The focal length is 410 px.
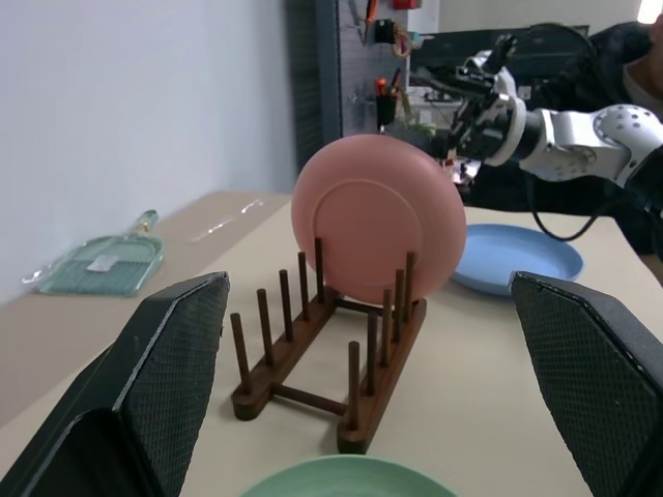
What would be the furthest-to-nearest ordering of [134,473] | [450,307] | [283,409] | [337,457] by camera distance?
[450,307] > [283,409] > [337,457] > [134,473]

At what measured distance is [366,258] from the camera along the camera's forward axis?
41.7 cm

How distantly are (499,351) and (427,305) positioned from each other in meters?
0.100

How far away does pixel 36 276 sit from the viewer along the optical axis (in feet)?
1.771

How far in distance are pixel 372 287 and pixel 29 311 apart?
416 millimetres

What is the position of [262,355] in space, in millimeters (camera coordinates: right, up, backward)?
(-67, -102, -395)

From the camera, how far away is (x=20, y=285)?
524 millimetres

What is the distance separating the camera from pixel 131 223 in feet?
2.258

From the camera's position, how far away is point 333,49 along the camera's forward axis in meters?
1.096

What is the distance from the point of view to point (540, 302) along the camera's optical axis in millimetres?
89

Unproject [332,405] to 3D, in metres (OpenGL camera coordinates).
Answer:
(0.000, -0.123, -0.325)

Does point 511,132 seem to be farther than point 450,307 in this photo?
No

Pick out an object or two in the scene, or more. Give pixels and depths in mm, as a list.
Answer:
- rack (312,352): 401 mm

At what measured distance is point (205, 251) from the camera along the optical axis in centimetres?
62.6

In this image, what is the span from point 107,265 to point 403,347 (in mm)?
417

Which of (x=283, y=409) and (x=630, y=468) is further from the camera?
(x=283, y=409)

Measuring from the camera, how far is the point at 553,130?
393mm

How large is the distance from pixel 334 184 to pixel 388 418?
214 millimetres
